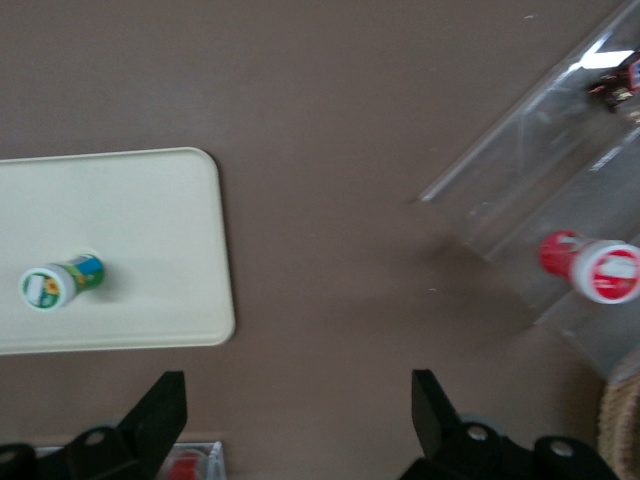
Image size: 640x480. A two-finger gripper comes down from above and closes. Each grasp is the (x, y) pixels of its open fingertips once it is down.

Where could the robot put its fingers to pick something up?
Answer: [[46, 254], [75, 309]]

